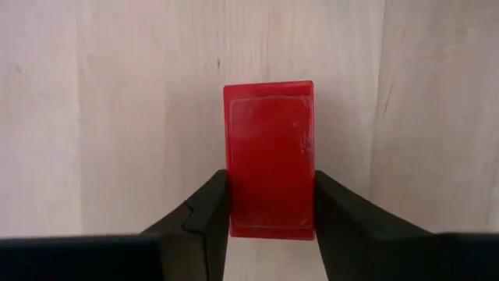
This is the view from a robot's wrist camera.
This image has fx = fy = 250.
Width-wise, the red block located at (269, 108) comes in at 3.2 cm.
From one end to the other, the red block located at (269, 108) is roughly 5.7 cm.
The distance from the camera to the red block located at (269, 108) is 9.0 cm.
